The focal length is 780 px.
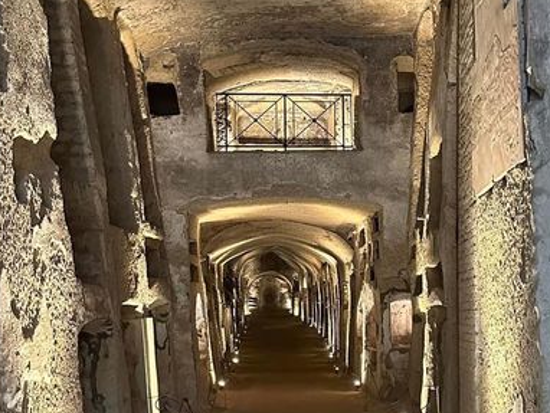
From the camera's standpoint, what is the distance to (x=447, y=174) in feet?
31.5

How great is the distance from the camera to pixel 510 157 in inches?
251

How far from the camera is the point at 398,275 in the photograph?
13640mm

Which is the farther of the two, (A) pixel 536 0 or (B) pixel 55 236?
(B) pixel 55 236

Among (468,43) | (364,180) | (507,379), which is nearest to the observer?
(507,379)

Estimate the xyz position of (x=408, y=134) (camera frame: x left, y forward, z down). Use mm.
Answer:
(-2233, 13151, -1200)

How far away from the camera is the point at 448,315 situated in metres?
9.62

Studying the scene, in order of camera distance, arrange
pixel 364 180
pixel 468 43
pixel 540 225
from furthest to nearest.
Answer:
pixel 364 180
pixel 468 43
pixel 540 225

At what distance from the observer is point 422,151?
12394 mm

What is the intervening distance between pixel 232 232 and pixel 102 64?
323 inches

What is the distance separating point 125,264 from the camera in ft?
34.2

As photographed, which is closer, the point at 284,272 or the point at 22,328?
the point at 22,328

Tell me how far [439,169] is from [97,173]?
4544mm

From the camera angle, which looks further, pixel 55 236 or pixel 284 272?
pixel 284 272

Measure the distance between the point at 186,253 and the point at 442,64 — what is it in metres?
5.72

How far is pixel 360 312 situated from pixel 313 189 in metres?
5.10

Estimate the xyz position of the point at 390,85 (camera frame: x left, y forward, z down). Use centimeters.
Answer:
(-194, 1321, -202)

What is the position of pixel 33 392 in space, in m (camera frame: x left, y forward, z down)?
(2.00, 6.49, 1.54)

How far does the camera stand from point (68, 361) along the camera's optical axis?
747 cm

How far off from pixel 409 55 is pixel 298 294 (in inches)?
1228

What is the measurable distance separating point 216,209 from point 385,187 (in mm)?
3036

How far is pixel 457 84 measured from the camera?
9166mm

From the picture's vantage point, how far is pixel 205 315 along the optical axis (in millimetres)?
16182
